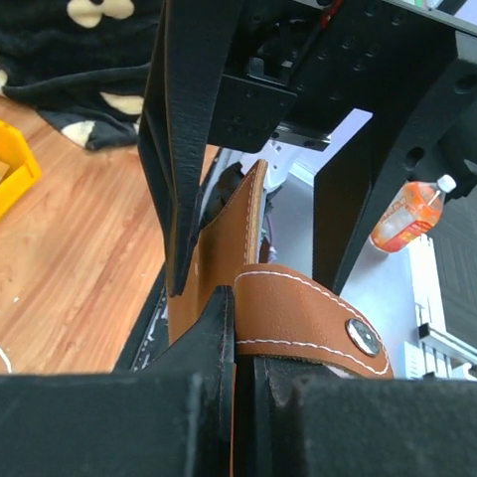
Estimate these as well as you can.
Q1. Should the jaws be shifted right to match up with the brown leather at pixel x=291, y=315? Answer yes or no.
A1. Yes.

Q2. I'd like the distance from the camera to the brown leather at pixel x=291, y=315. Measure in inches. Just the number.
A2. 4

